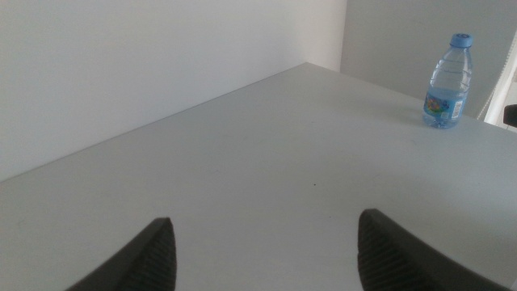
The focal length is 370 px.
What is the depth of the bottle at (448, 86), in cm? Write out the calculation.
Physical span ≈ 16.7 cm
Edge pixels: (438, 128), (462, 33)
Apparent span = √((462 − 438)² + (128 − 33)²) = 98 px
Distance from the camera = focal length × physical span / apparent span = 370 × 16.7 / 98 = 63.1 cm
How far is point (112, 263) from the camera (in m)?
0.09
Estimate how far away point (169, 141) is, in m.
0.67
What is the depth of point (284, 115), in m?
0.74
